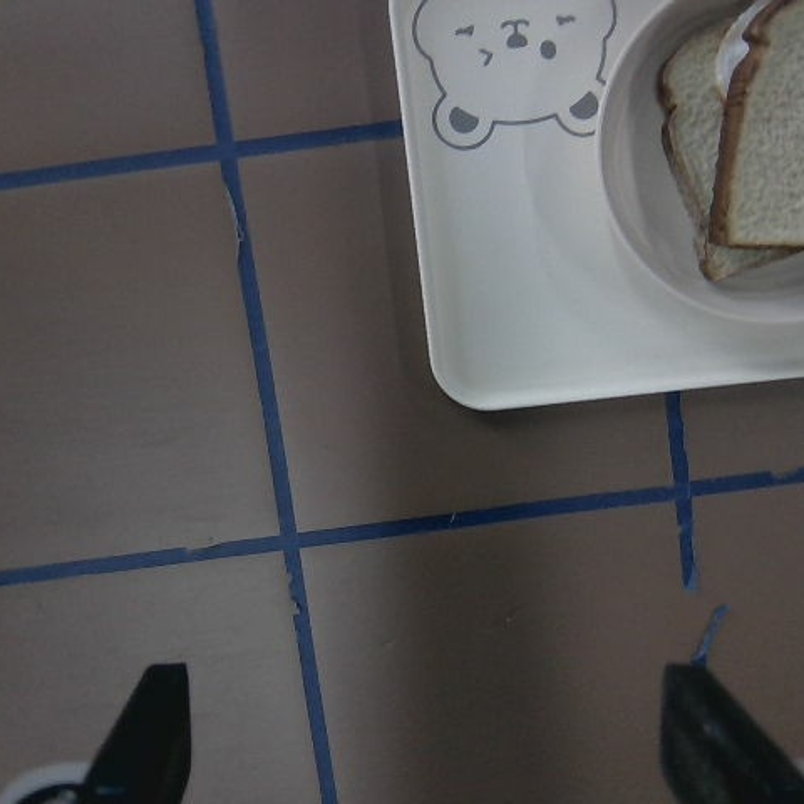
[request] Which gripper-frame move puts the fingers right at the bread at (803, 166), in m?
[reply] It's 0.220 m to the right, 0.155 m up and 0.271 m forward.
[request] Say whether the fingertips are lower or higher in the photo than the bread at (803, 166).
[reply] The fingertips are lower in the photo.
